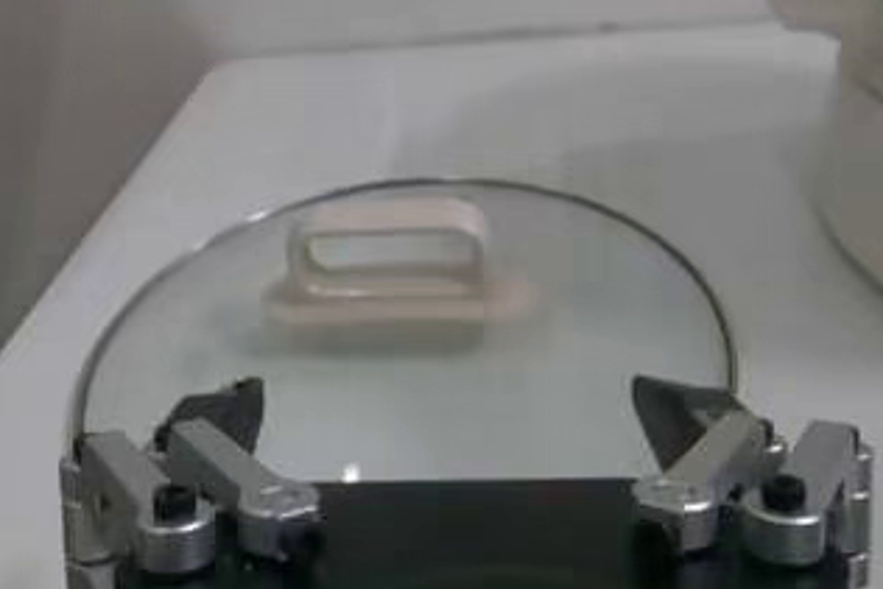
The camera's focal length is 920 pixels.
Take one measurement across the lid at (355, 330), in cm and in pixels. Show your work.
True span: about 28.8 cm
Opposite edges: (107, 330), (725, 330)
Apparent span = 725 - 107 = 618 px
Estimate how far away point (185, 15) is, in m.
0.75
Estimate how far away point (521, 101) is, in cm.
62.7
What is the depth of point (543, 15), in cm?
72.4
